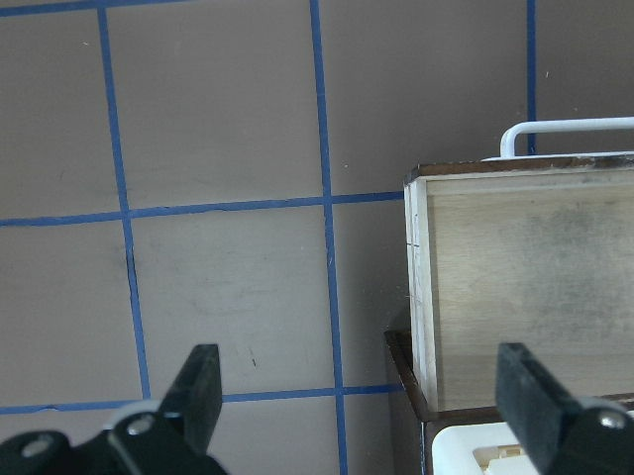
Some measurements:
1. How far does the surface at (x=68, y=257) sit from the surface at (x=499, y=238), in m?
0.485 meters
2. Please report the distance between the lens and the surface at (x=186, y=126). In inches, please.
21.0 inches
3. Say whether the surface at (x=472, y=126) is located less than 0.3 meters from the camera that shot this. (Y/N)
N
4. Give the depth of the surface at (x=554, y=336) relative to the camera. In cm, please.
43.2 centimeters
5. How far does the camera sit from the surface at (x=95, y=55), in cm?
52.5 centimeters
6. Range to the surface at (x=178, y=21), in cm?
52.1 centimeters
